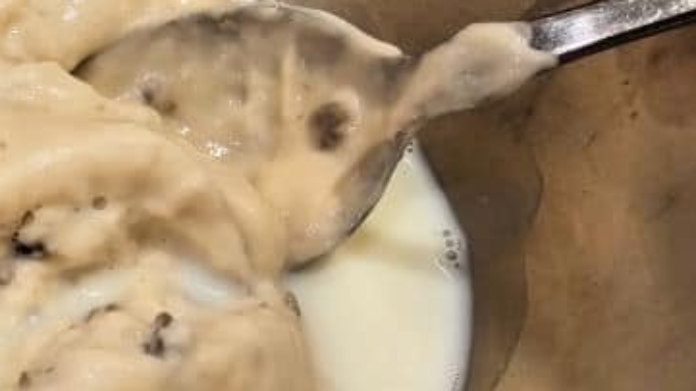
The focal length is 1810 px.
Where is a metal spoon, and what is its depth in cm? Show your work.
Position in the image: (348, 87)
Opposite edges: (105, 93), (695, 18)
Size in the image = √((695 - 105)² + (93 - 18)²) = 595 px
Physical size ≈ 9.5 cm
Distance from the camera = focal length × physical size / size in the image = 1810 × 9.5 / 595 = 28.9 cm
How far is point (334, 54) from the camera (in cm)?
28.7
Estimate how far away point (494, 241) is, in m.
0.301
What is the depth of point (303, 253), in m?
0.293
